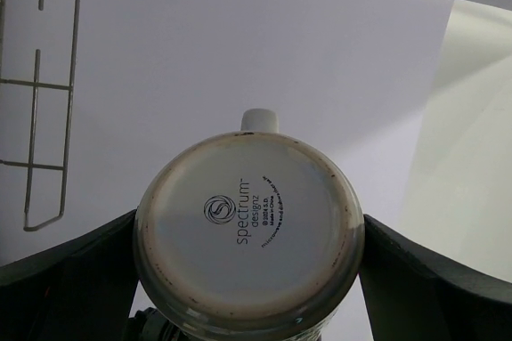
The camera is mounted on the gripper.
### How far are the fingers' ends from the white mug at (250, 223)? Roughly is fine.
approx. 4 cm

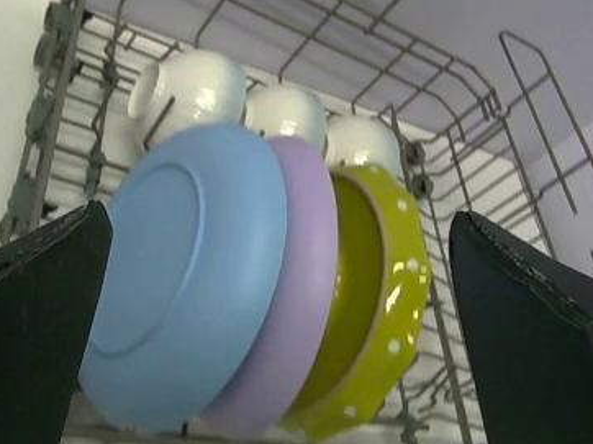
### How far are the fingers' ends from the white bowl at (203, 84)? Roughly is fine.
approx. 38 cm

